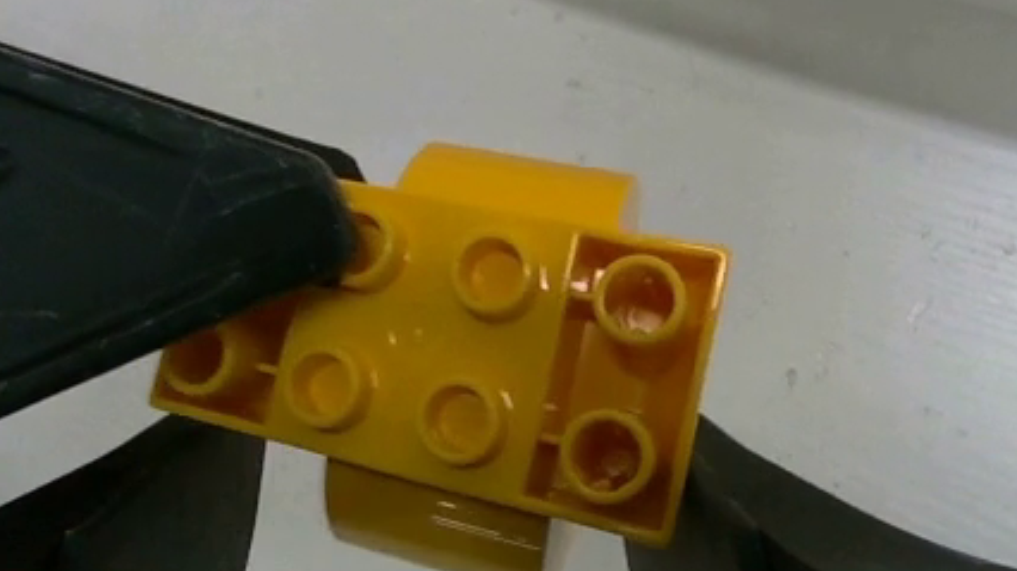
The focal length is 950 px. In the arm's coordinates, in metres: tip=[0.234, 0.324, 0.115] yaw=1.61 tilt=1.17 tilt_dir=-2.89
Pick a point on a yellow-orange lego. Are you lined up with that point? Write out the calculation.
Yellow-orange lego: at (504, 357)
Going straight down, the gripper lands at: (437, 391)
Gap right in the picture ≈ 0.030 m
Gap up in the picture ≈ -0.002 m
Picture right, in the arm's axes = (cos(yaw), sin(yaw)) = (cos(1.61), sin(1.61)) = (-0.039, 0.999)
Picture up, in the arm's axes = (-sin(yaw), cos(yaw)) = (-0.999, -0.039)
Move = gap right × picture right + gap up × picture up = 0.030 × (-0.039, 0.999) + (-0.002) × (-0.999, -0.039) = (0.001, 0.030) m
New position = tip + move = (0.234, 0.324) + (0.001, 0.030) = (0.235, 0.354) m
Length of the move = √(0.001² + 0.030²) = 0.030 m
Lined up (within 0.02 m)? 0.030 ≥ 0.02, so no
